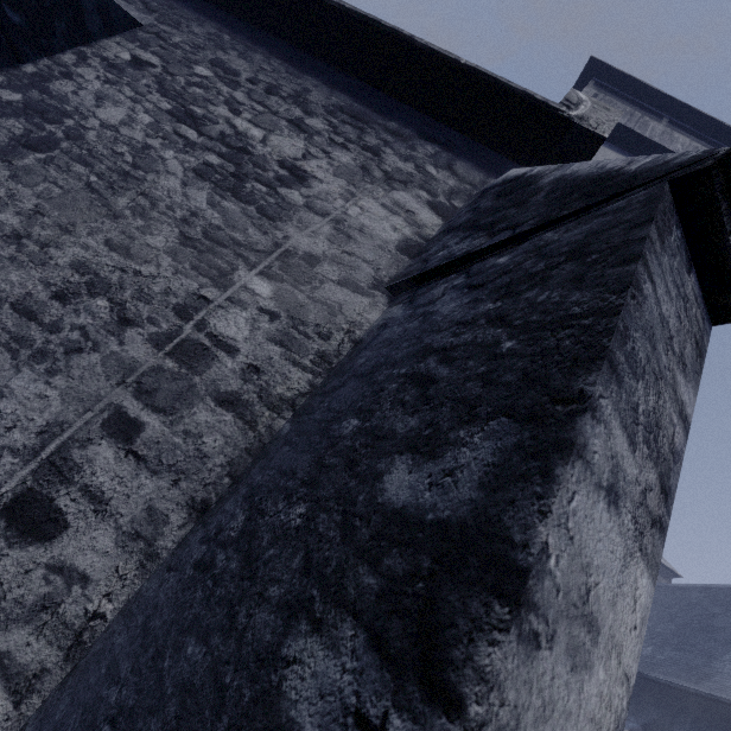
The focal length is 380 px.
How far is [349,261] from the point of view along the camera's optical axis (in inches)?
105

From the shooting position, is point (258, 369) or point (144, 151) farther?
point (144, 151)

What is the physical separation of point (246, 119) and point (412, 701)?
390 centimetres

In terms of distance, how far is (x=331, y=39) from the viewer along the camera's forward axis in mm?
3684

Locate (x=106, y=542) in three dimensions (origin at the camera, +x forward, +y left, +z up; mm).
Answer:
(1665, 1134, -777)

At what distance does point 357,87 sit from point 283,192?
179cm

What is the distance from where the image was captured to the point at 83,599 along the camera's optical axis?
1560 mm

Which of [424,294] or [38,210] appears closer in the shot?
[424,294]

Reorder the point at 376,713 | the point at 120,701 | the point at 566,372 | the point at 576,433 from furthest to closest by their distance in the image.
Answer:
the point at 120,701
the point at 566,372
the point at 576,433
the point at 376,713

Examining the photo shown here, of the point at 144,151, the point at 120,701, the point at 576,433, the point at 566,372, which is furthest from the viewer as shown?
the point at 144,151

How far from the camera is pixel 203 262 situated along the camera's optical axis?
2463mm

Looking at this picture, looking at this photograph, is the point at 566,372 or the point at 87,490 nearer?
the point at 566,372

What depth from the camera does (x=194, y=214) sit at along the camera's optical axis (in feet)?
8.70

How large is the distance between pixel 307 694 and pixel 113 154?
3488 millimetres

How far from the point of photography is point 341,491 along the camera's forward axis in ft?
3.81

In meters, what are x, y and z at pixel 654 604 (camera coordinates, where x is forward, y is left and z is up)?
(17.90, -13.67, -11.31)

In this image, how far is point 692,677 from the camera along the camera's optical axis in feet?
38.6

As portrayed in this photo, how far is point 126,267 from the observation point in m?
2.36

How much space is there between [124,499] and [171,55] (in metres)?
4.00

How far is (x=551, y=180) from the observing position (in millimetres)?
2032

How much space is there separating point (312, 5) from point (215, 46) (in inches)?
40.4

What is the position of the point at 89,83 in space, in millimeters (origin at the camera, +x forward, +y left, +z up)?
(3167, 2293, 2343)

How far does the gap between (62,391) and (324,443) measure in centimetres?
148
